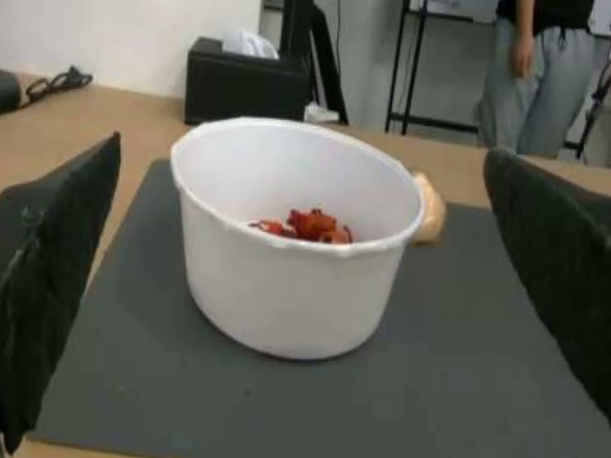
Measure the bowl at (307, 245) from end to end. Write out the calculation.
Real size ≈ 18.6 cm
Endpoints: (176, 190), (394, 282)
Size in the image = √((394 - 176)² + (282 - 190)²) = 237 px
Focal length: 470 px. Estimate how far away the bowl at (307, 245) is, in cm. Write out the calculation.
Distance = focal length × real size / size in the image = 470 × 18.6 / 237 = 36.9 cm
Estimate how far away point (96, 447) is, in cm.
29.9
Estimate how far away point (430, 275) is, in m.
0.506
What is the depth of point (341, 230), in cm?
48.8
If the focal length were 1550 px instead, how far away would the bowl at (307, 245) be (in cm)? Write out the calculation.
Distance = focal length × real size / size in the image = 1550 × 18.6 / 237 = 121.6 cm
